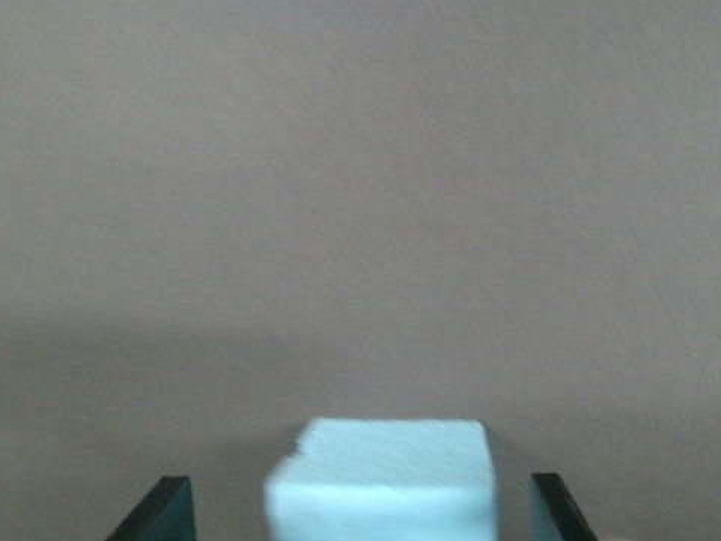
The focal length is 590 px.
straight-line distance pixel (89, 401) to pixel (357, 505) (m) ... 0.118
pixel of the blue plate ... Not visible.
farther from viewpoint the light blue block vs pixel (312, 23) ... pixel (312, 23)
